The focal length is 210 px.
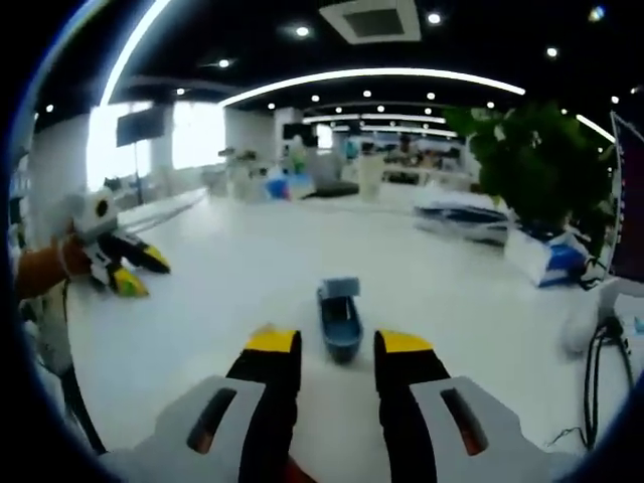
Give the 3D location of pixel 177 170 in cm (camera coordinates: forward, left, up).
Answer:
(339.5, 322.8, 131.5)

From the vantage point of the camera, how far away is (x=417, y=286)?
210 mm

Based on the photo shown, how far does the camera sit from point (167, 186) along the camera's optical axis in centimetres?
324.0

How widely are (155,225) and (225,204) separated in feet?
0.77

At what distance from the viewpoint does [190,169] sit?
11.986ft

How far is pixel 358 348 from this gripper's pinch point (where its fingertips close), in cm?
2.3

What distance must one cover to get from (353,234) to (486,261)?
0.714 feet

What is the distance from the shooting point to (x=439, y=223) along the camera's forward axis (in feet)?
1.30

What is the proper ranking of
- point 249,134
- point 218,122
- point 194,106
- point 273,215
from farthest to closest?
1. point 249,134
2. point 218,122
3. point 194,106
4. point 273,215

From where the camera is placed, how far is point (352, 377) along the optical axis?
11.4 cm

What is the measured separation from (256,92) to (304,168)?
442.3 centimetres

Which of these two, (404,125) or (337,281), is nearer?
(337,281)

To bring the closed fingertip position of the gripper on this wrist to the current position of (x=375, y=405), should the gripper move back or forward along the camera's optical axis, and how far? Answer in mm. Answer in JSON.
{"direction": "back", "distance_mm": 34}

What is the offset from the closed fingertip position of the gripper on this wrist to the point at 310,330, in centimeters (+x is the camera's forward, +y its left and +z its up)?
(2.8, 3.0, -2.0)

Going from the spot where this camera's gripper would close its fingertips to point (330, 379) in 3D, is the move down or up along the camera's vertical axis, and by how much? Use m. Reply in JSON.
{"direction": "down", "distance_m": 0.037}

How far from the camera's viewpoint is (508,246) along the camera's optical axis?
0.25 meters

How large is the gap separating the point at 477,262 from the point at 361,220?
9.30 inches

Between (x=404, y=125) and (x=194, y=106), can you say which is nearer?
(x=194, y=106)

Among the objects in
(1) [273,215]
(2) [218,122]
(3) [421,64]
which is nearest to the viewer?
(1) [273,215]

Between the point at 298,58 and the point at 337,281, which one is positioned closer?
the point at 337,281

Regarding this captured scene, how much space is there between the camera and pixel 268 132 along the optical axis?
571.9 centimetres

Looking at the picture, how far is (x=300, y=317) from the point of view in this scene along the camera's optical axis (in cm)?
16.9

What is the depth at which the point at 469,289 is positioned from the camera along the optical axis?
0.644 ft

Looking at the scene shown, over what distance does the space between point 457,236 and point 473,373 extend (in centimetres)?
28.6

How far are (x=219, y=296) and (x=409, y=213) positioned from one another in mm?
432

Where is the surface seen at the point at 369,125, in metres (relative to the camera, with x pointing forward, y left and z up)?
(5.410, -0.993, 3.066)

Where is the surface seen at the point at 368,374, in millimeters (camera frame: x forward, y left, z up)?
(116, -22, -91)
